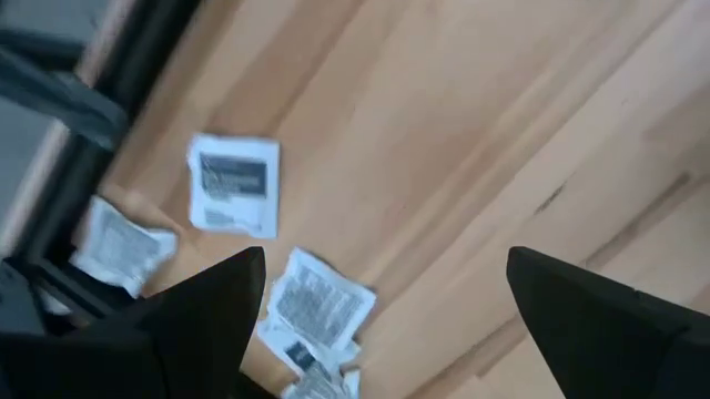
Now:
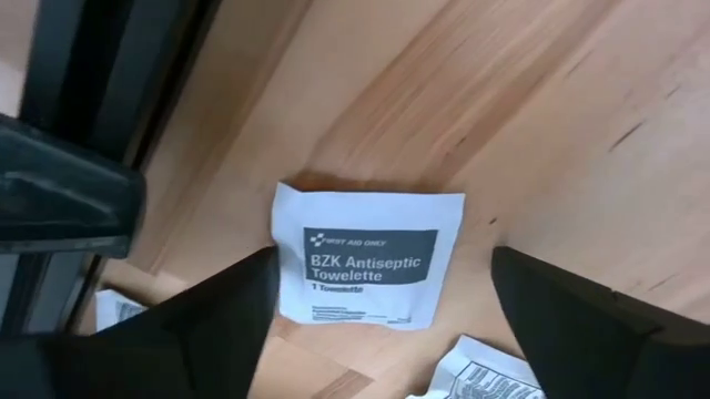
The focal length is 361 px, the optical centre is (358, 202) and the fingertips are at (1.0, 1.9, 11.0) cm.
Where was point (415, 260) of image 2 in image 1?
[258, 181]
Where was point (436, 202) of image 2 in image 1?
[265, 145]
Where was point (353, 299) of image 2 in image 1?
[226, 207]
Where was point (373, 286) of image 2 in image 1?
[237, 199]
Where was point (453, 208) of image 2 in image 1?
[274, 150]
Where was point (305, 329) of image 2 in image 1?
[206, 236]
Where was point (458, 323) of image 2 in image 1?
[291, 234]
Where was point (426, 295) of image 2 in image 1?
[268, 211]
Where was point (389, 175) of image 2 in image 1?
[247, 128]
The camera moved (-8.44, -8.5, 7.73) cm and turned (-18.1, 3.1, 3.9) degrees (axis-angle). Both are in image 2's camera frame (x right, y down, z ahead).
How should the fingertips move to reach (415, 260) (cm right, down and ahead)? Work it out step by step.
Match in image 1: (258, 181)
Lens distortion: small
Without the rotation = (258, 181) rotated by (18.1, -3.1, -3.9) degrees = (223, 67)
Parallax in y = 67 − 260 = -193 px
Pixels from centre = 67 − 202 = -135 px
Depth = (focal length × move down − pixels from centre × move ahead) / parallax = (361 × (-8.5) − (-135) × 7.73) / (-193) = (-3068.5 − (-1043.55)) / (-193) = -2024.95 / (-193) = 10.5 cm
Right of the camera = (x − centre x) × depth / focal length = (415 − 358) × 10.5 / 361 = 1.7 cm
Down from the camera = (y − centre y) × depth / focal length = (260 − 202) × 10.5 / 361 = 1.7 cm
From the fingertips = (right, down, depth) − fingertips = (1.7, 1.7, 10.5) − (1.0, 1.9, 11.0) = (0.7, -0.2, -0.5) cm
Between the fingers? yes
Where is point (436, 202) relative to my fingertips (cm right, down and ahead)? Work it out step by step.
Match in image 1: (265, 145)
Lens distortion: small
Without the rotation = (265, 145) rotated by (18.1, -3.1, -3.9) degrees = (224, 24)
Parallax in x = 224 − 436 = -212 px
Pixels from centre = 224 − 358 = -134 px
Depth = (focal length × move right − pixels from centre × move ahead) / parallax = (361 × (-8.44) − (-134) × 7.73) / (-212) = (-3046.84 − (-1035.82)) / (-212) = -2011.02 / (-212) = 9.5 cm
Right of the camera = (x − centre x) × depth / focal length = (436 − 358) × 9.5 / 361 = 2.1 cm
Down from the camera = (y − centre y) × depth / focal length = (202 − 202) × 9.5 / 361 = 0.0 cm
From the fingertips = (right, down, depth) − fingertips = (2.1, 0.0, 9.5) − (1.0, 1.9, 11.0) = (1.1, -1.9, -1.5) cm
Between the fingers? no
